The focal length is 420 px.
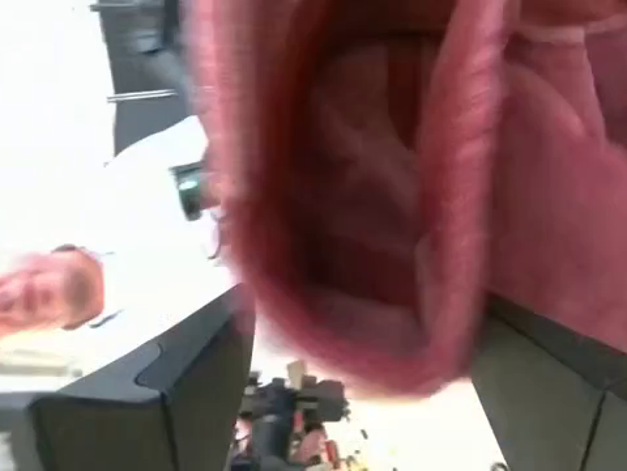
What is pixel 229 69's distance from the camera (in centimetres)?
7.7

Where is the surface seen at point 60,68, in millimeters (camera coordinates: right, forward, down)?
(-1433, 2421, -946)

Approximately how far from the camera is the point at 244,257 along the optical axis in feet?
0.27

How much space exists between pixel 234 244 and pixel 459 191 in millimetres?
45

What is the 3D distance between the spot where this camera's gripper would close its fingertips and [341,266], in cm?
1.3

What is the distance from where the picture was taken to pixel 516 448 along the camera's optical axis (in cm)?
7.9

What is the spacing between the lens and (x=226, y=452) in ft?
0.28

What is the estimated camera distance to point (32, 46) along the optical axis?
2.40 meters

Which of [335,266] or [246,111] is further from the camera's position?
[335,266]

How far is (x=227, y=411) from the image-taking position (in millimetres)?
83

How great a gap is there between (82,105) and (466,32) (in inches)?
109.43

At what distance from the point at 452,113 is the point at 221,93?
0.04 metres

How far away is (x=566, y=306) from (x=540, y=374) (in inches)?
1.76

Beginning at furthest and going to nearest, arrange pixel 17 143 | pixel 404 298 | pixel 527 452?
pixel 17 143, pixel 404 298, pixel 527 452

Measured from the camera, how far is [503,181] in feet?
0.35

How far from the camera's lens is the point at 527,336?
2.98 inches

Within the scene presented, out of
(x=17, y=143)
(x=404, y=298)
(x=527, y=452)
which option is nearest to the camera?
(x=527, y=452)

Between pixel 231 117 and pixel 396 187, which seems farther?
pixel 396 187

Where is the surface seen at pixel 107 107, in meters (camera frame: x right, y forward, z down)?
(-1.165, 2.420, -0.723)

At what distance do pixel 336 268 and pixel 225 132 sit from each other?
1.76 inches

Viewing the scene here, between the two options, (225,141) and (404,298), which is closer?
(225,141)

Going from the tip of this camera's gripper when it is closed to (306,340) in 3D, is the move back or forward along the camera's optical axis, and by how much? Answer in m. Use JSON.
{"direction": "back", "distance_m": 0.025}

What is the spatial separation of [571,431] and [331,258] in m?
0.06

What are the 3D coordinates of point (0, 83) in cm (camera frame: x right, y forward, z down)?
(-174.6, 238.7, -85.1)

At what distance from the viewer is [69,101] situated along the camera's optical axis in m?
2.41

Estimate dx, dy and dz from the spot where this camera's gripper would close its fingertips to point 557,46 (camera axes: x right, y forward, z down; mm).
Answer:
(55, 6, -71)

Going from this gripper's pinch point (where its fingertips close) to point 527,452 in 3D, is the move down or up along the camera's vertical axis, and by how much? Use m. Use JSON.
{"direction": "down", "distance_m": 0.021}
